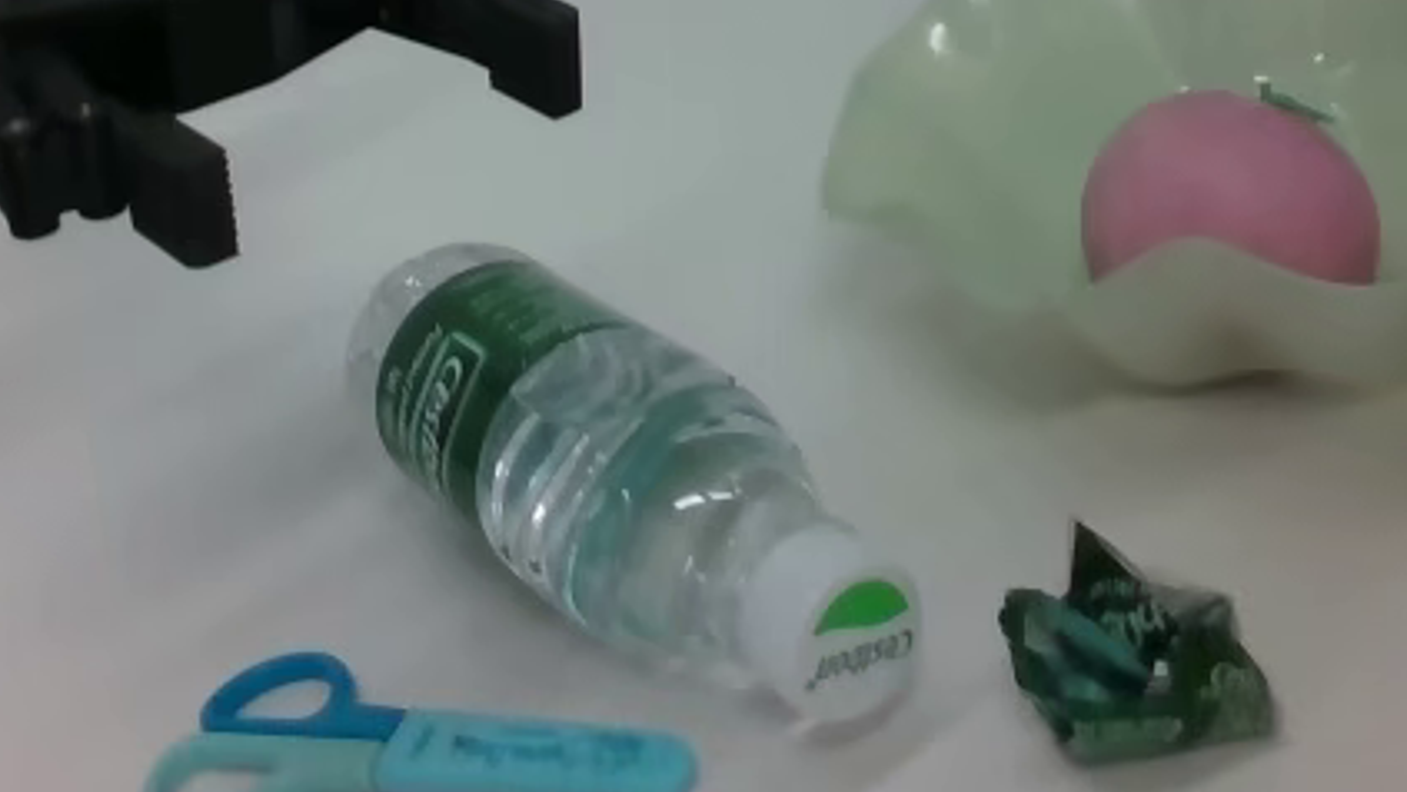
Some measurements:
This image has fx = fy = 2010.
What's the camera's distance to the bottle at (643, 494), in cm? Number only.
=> 39.5
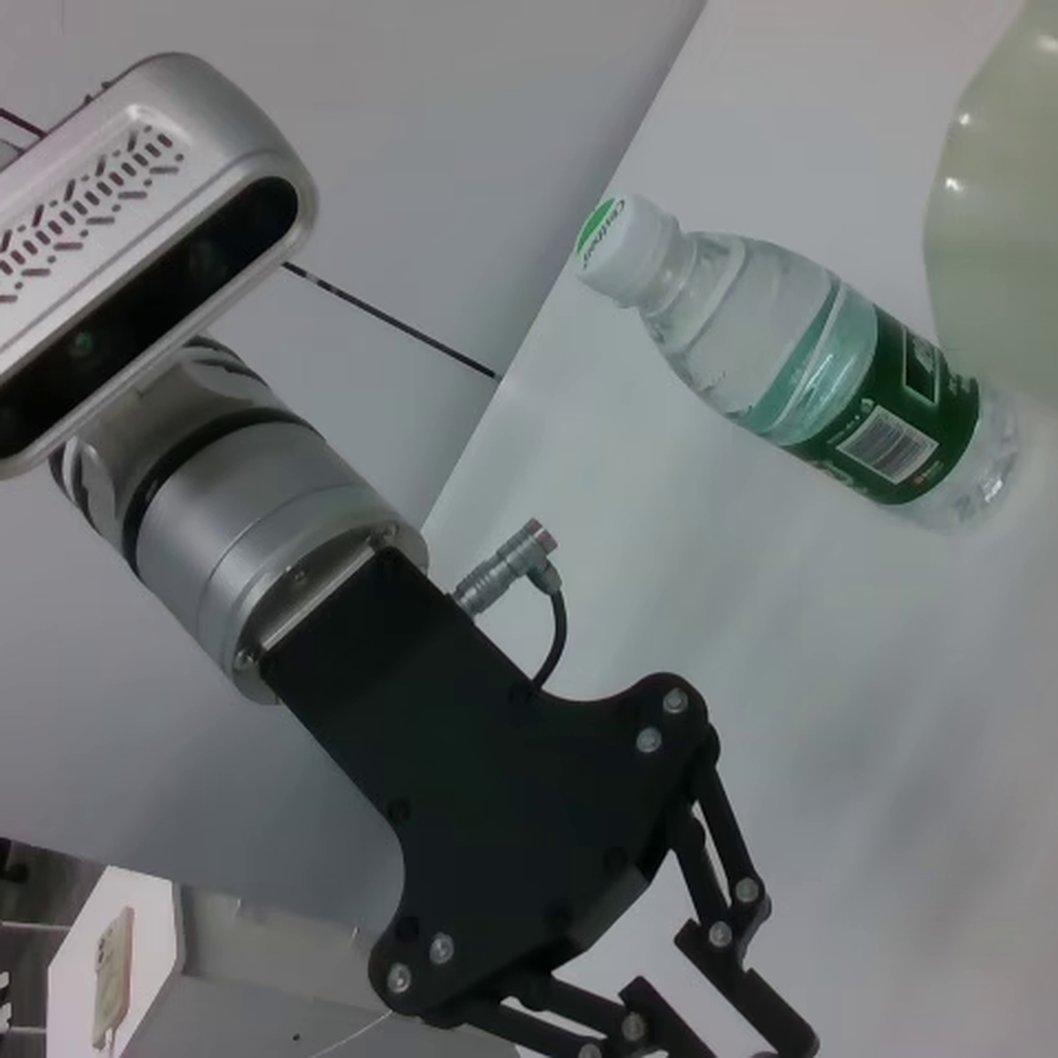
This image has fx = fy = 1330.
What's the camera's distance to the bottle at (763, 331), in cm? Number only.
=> 43.1
